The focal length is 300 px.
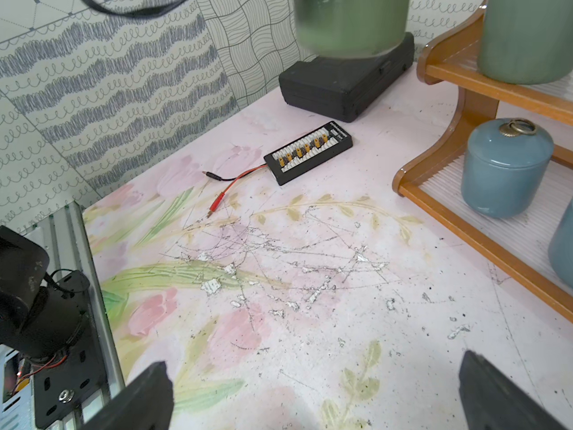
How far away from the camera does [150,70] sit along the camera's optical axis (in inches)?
23.79

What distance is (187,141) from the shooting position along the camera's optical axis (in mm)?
710

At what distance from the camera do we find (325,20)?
175mm

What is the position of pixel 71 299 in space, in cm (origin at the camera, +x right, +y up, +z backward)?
(-29.1, -10.7, -44.3)

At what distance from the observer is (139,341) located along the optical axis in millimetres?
384

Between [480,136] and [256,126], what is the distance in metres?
0.44

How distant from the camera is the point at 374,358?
0.951ft

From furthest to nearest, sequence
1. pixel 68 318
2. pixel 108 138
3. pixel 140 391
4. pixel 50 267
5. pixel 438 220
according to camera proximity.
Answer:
1. pixel 108 138
2. pixel 50 267
3. pixel 68 318
4. pixel 438 220
5. pixel 140 391

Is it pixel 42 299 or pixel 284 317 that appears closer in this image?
pixel 284 317

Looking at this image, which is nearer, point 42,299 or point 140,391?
point 140,391

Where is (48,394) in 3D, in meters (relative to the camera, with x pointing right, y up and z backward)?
(-0.261, -0.184, -0.365)

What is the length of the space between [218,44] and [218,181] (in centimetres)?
30.4

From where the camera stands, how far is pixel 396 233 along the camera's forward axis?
14.51 inches

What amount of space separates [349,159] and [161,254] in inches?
12.63

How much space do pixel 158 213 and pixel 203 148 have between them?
16.7 cm

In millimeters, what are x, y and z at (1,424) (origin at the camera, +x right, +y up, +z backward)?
(-308, -212, -365)

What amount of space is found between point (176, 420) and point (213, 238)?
21.5 cm

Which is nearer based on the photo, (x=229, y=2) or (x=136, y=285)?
(x=136, y=285)

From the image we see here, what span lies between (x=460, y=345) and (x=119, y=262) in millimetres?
470

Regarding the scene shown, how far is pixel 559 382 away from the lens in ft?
0.76

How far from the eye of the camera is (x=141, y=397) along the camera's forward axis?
0.287ft

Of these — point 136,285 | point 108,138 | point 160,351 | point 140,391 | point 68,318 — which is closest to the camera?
point 140,391

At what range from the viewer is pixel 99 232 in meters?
0.55
